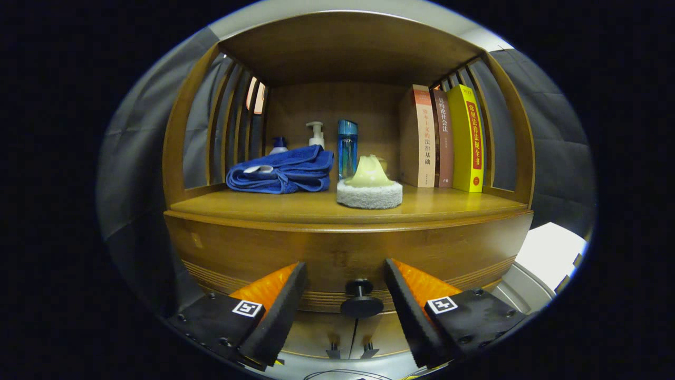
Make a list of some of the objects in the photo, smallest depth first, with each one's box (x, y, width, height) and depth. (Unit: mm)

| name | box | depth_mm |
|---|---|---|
| round scrub brush | [337, 155, 65, 54] | 181 |
| yellow book | [447, 84, 37, 108] | 267 |
| blue towel | [226, 145, 108, 49] | 267 |
| brown book | [430, 89, 24, 99] | 306 |
| brown book | [399, 85, 37, 102] | 336 |
| blue bottle | [338, 120, 20, 59] | 420 |
| white pump bottle | [306, 121, 19, 28] | 455 |

